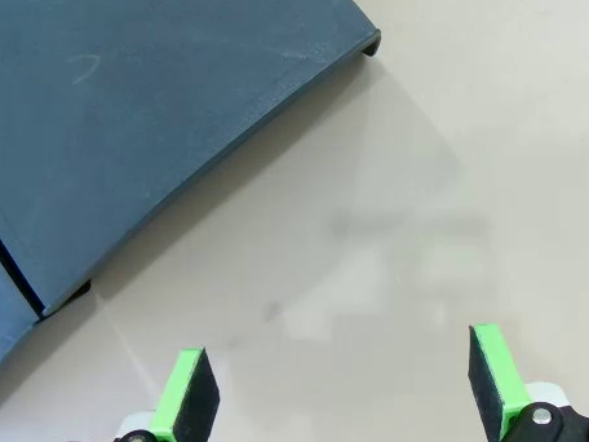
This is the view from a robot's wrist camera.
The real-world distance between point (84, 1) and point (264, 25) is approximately 9.5 cm.
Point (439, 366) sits 22.9 cm from the camera.
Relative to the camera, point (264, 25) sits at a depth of 19.4 cm.
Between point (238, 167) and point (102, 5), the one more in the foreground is point (102, 5).
